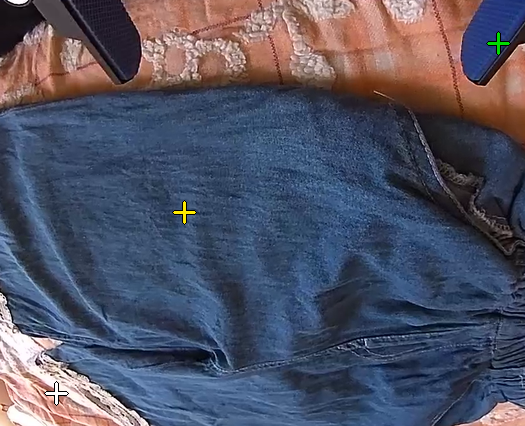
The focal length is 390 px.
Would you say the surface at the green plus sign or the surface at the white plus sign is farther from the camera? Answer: The surface at the white plus sign
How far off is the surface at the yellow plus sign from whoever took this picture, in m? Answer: 0.208 m
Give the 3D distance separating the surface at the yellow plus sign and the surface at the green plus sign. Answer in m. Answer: 0.169 m
